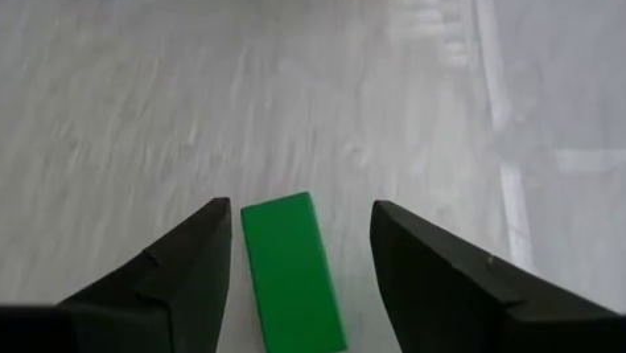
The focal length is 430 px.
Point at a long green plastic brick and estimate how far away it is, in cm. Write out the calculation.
Pixel: (292, 276)
Edges: (253, 287), (329, 270)
Span in the image = sqrt((329 - 253)**2 + (287 - 270)**2) = 78 px
Actual span ~ 3.0 cm
Depth = focal length * actual span / span in the image = 430 * 3.0 / 78 = 16.5 cm
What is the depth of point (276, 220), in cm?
17.3
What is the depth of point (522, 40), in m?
0.194
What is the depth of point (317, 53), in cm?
21.3
